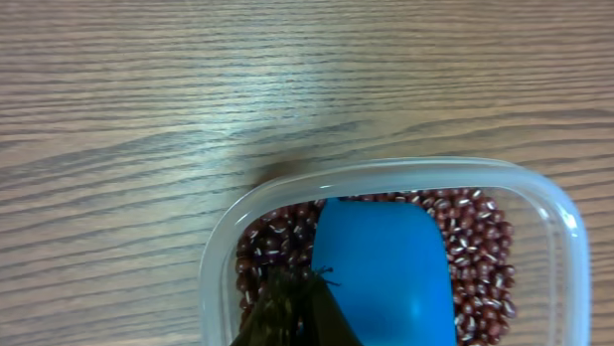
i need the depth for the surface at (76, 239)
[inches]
7.0
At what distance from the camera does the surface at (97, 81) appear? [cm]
17.3
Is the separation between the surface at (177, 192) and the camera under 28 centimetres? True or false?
True.
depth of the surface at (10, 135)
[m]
0.170
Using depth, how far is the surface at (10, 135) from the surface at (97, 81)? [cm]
5.4
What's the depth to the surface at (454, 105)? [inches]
7.8
